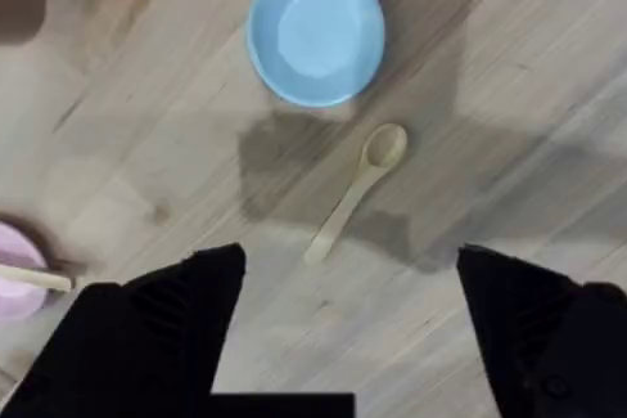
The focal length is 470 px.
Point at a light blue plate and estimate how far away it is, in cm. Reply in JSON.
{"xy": [314, 37], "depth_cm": 27.6}
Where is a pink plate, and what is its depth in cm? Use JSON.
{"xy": [0, 300], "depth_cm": 34.3}
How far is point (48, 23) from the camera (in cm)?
28.4
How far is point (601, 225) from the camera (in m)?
0.311
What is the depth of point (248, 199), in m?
0.315
